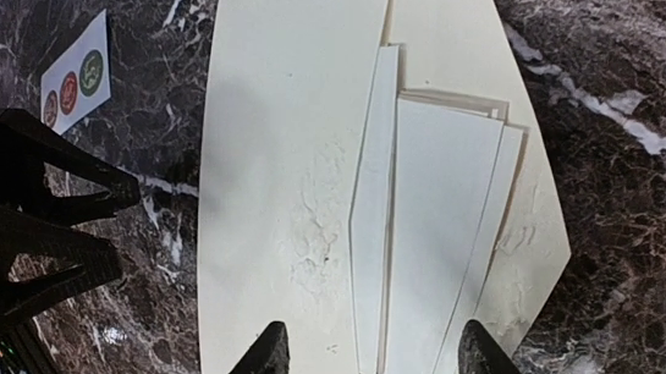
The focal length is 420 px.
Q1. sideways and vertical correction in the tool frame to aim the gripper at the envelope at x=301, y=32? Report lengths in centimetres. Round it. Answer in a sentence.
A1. It's 3 centimetres left and 5 centimetres up in the gripper's frame.

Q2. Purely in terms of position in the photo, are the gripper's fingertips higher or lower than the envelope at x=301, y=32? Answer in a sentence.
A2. In the photo, the gripper's fingertips appear lower than the envelope at x=301, y=32.

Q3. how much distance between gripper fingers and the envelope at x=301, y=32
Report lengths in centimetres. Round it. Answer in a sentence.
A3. Measured from the fingertips, the envelope at x=301, y=32 is 13 centimetres away.

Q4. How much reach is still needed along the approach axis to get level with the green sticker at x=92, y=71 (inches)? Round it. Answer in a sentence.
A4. In the gripper's forward direction, the gap from the tips to the green sticker at x=92, y=71 measures 7 inches.

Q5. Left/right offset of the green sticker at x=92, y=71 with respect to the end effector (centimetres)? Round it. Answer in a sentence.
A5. Taken left-right from the claw, the green sticker at x=92, y=71 is located 19 centimetres left.

